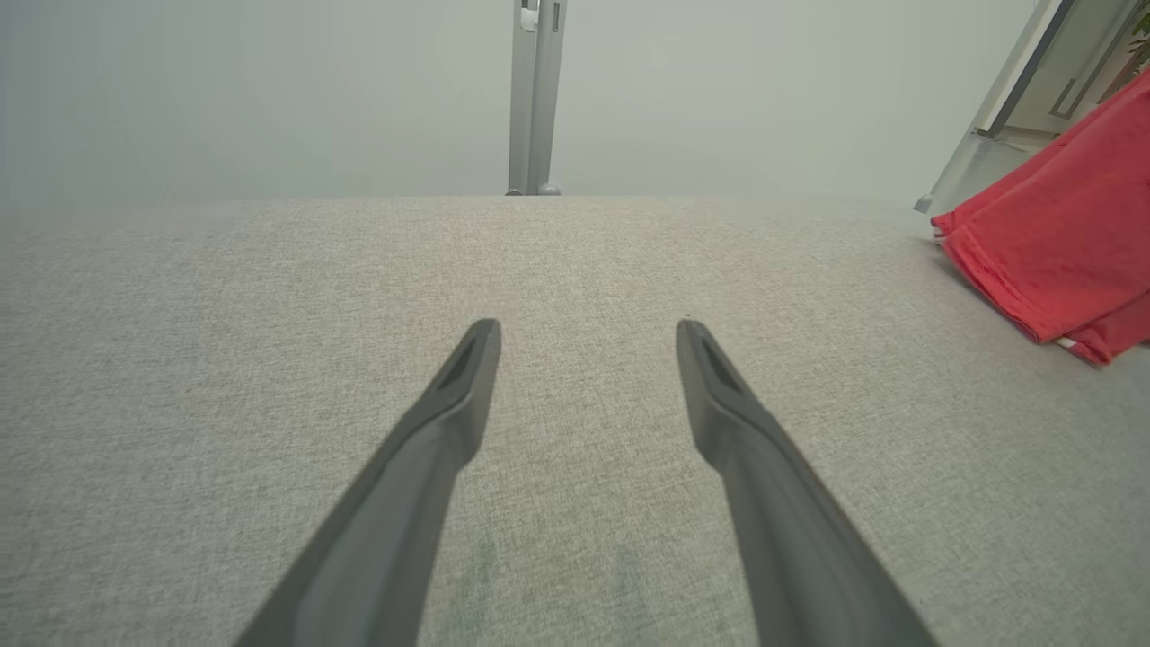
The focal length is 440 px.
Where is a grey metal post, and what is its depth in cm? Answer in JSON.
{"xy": [542, 93], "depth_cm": 65.0}
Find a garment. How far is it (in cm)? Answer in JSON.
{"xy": [1061, 233], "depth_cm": 31.2}
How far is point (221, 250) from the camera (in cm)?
25.6
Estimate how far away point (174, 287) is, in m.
0.223
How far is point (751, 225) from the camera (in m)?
0.397
